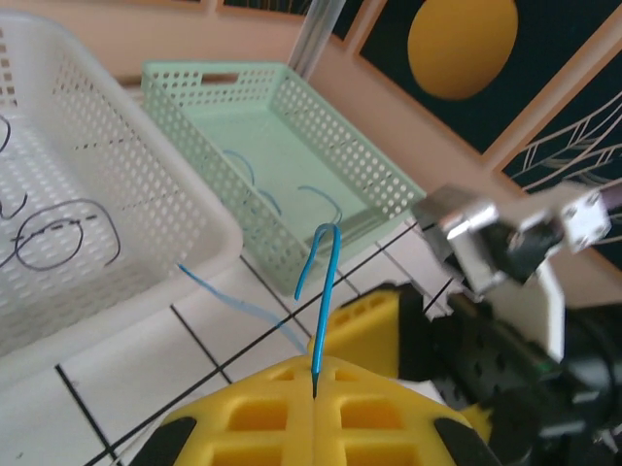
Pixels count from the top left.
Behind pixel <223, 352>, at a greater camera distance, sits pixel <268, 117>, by 0.297 meters.
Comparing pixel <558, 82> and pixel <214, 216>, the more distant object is pixel <558, 82>.
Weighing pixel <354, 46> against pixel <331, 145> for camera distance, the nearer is pixel <331, 145>.
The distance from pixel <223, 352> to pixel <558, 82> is 0.602 meters.
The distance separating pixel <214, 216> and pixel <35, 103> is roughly 0.271 meters.
